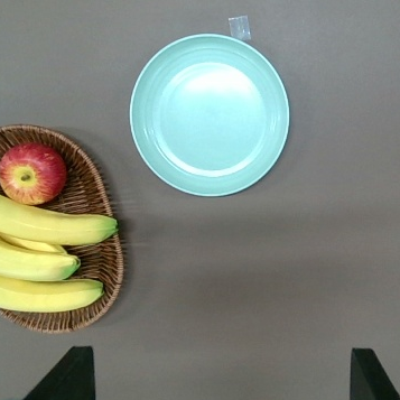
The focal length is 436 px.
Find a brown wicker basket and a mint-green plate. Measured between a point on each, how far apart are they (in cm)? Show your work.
Brown wicker basket: at (101, 257), depth ≈ 57.9 cm
Mint-green plate: at (210, 114), depth ≈ 55.0 cm
Difference across the image ≈ 23.7 cm
Depth difference = 57.9 - 55.0 = 2.9 cm
Straight-line distance = sqrt(difference across the image^2 + depth difference^2) = sqrt(23.7^2 + 2.9^2) = 23.9 cm
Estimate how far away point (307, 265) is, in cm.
58.7
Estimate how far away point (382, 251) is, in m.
0.58
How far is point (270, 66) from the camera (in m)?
0.52
